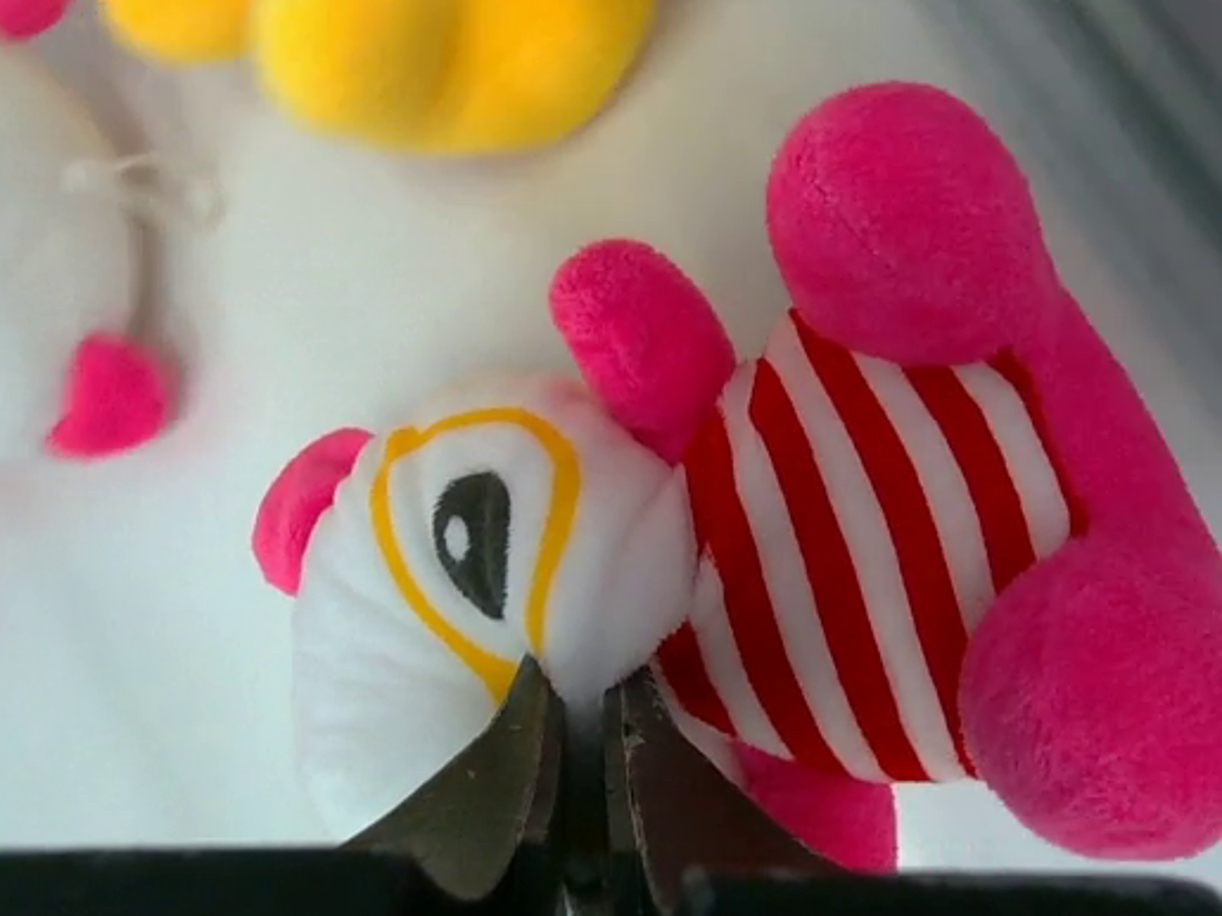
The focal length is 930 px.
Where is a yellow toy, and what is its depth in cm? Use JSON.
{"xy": [425, 36], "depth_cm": 16.6}
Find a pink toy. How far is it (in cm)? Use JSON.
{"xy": [853, 509], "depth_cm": 12.6}
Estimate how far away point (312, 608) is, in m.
0.157
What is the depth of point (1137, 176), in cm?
18.6
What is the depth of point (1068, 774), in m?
0.102
